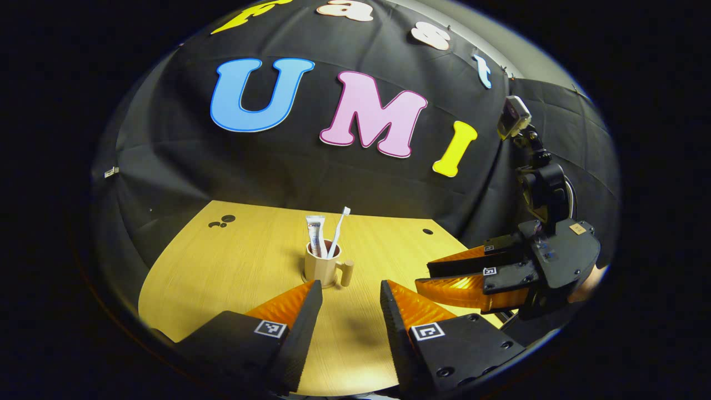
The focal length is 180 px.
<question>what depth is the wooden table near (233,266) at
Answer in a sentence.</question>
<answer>From where the picture was taken, the wooden table near (233,266) is about 34.7 cm away.</answer>
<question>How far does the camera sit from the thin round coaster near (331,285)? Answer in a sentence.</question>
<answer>The depth of the thin round coaster near (331,285) is 39.1 cm.</answer>
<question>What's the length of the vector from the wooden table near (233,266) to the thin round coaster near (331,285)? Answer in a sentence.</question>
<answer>The direct distance between the wooden table near (233,266) and the thin round coaster near (331,285) works out to 25.5 cm.</answer>
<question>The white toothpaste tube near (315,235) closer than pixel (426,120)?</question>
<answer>Yes.</answer>
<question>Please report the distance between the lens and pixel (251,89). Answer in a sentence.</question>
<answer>Seen from the camera, pixel (251,89) lies at a depth of 37.3 cm.</answer>
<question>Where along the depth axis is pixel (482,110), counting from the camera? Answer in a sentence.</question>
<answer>The estimated depth of pixel (482,110) from the camera is 59.6 cm.</answer>
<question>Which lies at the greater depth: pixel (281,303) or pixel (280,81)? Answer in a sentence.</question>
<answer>Of pixel (281,303) and pixel (280,81), the camera is farther from pixel (280,81).</answer>
